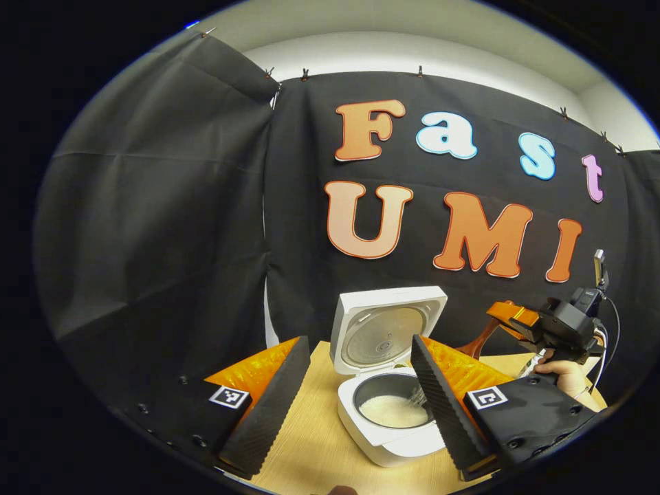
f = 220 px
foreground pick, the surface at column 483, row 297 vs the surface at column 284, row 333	surface at column 483, row 297
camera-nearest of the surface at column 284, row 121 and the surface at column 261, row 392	surface at column 261, row 392
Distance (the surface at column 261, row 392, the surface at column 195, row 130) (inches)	32.1
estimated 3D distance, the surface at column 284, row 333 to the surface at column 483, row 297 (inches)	36.2
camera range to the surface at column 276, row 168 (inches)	36.0
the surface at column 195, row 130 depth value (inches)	21.1
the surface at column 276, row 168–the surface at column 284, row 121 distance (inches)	11.1
